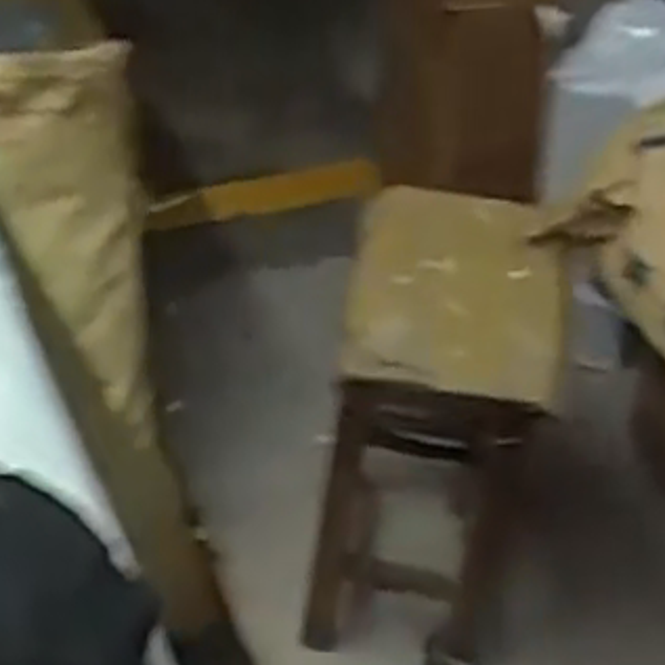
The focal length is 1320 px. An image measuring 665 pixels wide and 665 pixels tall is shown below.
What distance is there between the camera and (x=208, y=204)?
9.039ft

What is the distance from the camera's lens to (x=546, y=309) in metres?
1.495

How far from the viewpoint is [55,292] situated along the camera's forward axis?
1525 mm

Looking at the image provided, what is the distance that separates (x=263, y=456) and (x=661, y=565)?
598 mm

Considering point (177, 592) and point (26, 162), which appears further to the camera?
point (177, 592)

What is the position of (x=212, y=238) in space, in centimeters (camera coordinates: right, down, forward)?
(-22.1, -17.4, 244.5)

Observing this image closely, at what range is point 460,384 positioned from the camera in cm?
138.3

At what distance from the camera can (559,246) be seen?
1599mm

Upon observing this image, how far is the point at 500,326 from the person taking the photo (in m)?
1.468

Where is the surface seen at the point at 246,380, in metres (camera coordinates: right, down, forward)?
(-0.141, 0.079, 2.158)

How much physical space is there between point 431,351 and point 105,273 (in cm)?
41.8

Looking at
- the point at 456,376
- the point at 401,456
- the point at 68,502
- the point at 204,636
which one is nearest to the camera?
the point at 68,502

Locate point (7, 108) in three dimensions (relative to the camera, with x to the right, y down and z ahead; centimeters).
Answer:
(-35.2, -24.3, 142.3)

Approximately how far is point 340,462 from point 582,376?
0.605 meters

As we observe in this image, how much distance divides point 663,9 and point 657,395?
0.621 meters

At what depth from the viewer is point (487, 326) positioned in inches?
57.73

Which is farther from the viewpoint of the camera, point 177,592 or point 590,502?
point 590,502

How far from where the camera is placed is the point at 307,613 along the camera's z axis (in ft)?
5.815

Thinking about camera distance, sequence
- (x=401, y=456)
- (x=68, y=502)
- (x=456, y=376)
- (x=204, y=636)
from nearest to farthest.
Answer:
1. (x=68, y=502)
2. (x=456, y=376)
3. (x=204, y=636)
4. (x=401, y=456)

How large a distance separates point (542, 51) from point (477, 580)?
3.162 ft

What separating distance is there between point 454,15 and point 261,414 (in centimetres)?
72.3

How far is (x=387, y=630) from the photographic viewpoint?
1.785 m

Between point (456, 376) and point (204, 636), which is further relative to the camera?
point (204, 636)
